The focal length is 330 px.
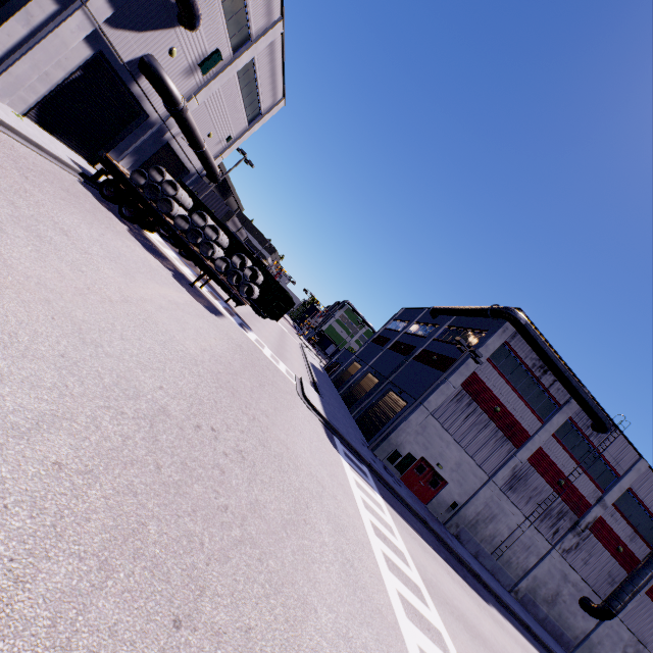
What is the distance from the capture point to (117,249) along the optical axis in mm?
11445

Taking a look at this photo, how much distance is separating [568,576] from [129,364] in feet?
117

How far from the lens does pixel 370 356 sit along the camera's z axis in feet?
136

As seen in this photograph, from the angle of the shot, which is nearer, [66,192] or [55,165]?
[66,192]

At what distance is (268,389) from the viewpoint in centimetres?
1373

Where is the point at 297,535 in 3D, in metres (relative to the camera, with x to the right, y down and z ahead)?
(-0.58, 4.14, 6.48)

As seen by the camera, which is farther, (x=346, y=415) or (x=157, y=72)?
(x=346, y=415)

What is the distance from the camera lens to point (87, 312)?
6.45 meters

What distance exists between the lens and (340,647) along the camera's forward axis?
16.3 ft

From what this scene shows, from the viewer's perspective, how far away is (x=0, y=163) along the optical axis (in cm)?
870

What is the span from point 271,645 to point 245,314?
23720mm

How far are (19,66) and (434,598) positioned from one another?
78.2ft

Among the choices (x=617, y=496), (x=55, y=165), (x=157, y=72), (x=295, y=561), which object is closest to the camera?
(x=295, y=561)

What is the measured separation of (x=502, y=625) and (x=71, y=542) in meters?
20.4

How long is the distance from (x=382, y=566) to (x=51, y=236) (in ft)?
39.0

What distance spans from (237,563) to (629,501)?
35241mm

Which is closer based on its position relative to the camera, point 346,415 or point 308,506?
point 308,506

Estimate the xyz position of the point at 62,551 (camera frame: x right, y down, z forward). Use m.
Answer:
(-2.36, 2.01, 2.92)

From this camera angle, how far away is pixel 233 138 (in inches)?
1098

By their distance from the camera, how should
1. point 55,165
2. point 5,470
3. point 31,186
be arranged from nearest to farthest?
point 5,470, point 31,186, point 55,165

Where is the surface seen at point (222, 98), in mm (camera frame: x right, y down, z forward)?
(-7226, -15911, 22781)

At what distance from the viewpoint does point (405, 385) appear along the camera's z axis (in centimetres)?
2809

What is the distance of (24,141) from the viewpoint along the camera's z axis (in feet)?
39.7
